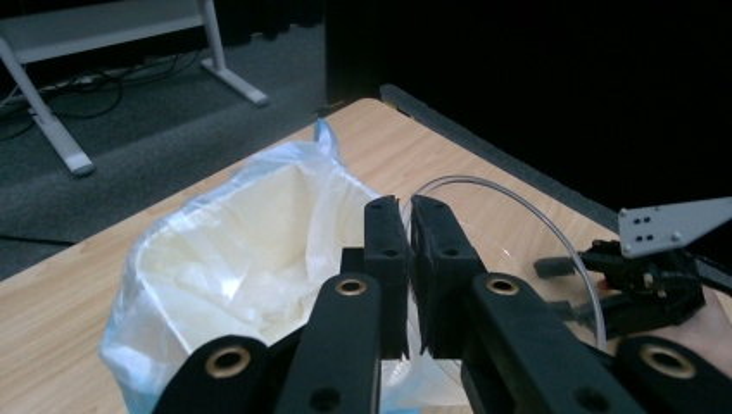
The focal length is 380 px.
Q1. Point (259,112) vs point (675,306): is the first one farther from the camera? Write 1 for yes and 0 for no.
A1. 1

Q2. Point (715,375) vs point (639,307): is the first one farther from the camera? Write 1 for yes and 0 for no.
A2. 0

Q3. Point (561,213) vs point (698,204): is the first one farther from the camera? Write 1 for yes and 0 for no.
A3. 1

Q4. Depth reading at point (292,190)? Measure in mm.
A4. 314

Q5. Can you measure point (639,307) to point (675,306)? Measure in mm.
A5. 24

